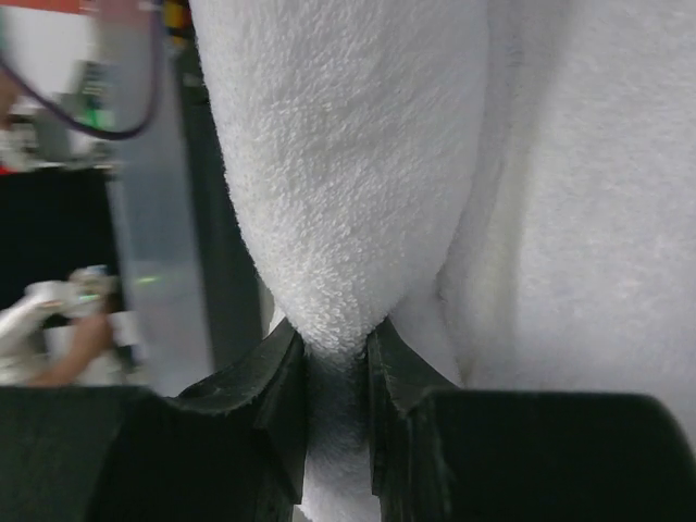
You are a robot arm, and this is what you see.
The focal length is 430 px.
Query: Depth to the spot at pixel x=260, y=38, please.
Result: 10.1 centimetres
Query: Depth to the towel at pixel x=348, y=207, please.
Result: 11.0 centimetres
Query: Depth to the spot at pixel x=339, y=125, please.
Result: 10.5 centimetres
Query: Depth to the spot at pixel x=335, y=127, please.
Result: 10.5 centimetres
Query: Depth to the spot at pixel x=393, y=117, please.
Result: 10.8 centimetres
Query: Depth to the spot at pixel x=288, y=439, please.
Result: 9.9 centimetres
